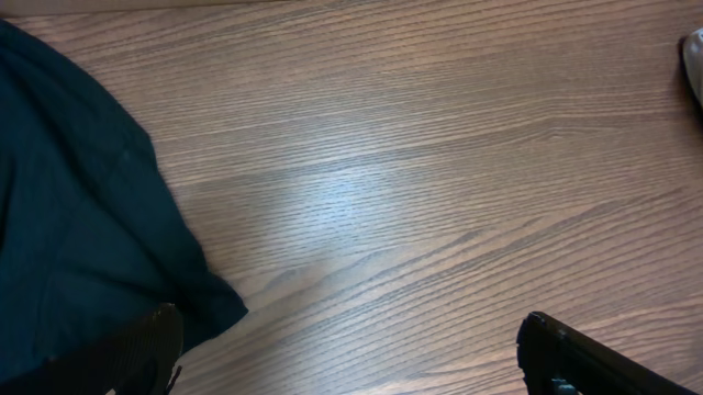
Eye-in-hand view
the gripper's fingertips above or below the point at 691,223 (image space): below
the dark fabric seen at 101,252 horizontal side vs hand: left
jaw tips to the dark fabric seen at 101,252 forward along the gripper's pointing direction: 16.1 centimetres
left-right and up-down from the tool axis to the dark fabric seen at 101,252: left: 19.9 centimetres, down: 9.0 centimetres
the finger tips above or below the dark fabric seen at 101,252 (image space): below
